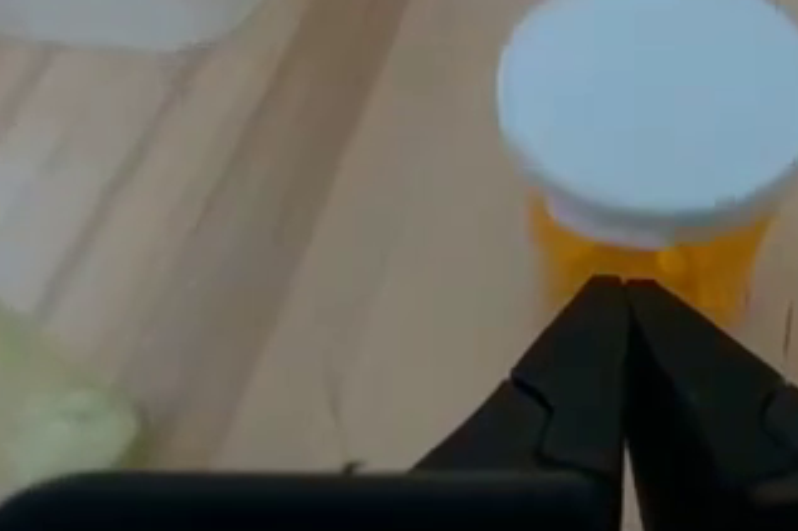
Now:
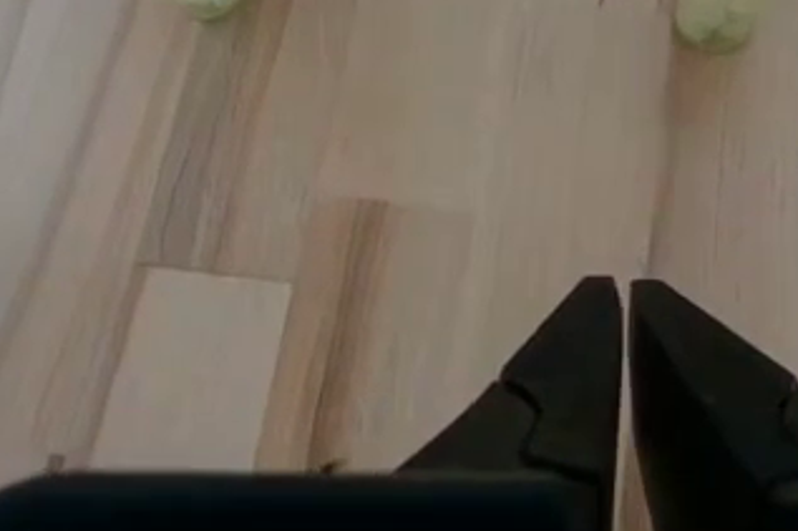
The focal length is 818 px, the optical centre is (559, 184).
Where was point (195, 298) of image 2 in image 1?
out of view
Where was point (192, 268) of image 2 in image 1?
out of view
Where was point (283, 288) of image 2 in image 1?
out of view
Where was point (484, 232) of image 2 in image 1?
out of view
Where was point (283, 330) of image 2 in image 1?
out of view
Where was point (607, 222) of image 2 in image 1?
out of view
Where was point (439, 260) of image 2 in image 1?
out of view
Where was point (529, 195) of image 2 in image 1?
out of view
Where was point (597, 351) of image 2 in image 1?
on the gripper
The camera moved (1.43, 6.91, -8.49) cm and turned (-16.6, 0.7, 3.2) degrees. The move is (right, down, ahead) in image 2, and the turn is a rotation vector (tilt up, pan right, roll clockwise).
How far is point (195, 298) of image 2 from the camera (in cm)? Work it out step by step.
In image 1: out of view, so can't triangulate
Depth by eye ≈ 22.0 cm
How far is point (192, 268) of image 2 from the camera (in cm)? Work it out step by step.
In image 1: out of view, so can't triangulate
Depth by eye ≈ 22.2 cm
